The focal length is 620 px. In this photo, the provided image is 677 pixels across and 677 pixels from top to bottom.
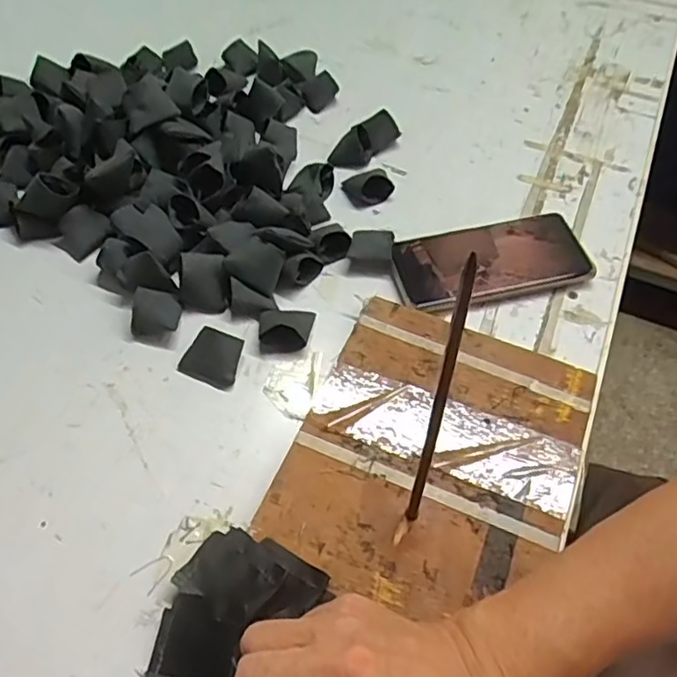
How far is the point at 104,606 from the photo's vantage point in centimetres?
36.5

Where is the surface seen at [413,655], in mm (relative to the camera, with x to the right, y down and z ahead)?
(31, 132, 260)

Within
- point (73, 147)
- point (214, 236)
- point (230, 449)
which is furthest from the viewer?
point (73, 147)

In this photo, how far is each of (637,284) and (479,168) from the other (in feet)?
2.869

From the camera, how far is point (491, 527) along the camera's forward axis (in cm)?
38.6

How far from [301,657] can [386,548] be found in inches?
5.32

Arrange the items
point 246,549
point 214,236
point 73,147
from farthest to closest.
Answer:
point 73,147, point 214,236, point 246,549

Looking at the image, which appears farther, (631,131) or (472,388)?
(631,131)

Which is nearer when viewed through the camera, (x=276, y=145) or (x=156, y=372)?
(x=156, y=372)

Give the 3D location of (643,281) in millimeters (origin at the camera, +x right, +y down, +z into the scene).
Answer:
(643, -120, 1313)

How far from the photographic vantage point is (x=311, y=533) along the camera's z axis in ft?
1.249

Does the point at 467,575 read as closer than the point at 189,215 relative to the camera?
Yes

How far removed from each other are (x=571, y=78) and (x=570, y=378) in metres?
0.401

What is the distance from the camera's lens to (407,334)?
47.1 centimetres

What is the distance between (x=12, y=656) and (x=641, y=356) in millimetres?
1339

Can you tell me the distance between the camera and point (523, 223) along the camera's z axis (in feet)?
1.760

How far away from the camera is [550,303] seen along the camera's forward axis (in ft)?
1.657

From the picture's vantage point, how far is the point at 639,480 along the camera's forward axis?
0.517 meters

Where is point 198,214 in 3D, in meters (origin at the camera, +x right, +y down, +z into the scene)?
(-0.113, -0.100, 0.500)

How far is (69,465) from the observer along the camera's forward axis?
1.359ft

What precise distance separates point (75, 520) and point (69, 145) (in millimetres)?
343

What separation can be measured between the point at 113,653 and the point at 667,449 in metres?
1.222

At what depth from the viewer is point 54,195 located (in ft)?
1.680
